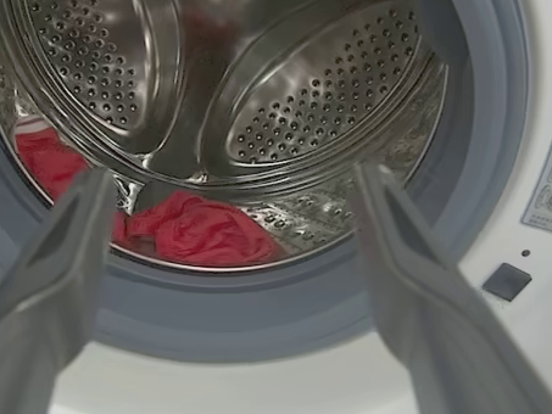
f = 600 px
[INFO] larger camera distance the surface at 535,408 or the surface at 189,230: surface at 189,230
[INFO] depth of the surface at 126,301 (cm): 41.6
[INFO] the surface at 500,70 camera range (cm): 31.2
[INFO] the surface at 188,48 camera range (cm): 69.1
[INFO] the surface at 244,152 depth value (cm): 77.6
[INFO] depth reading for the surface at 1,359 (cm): 7.3
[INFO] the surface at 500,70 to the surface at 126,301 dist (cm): 27.8
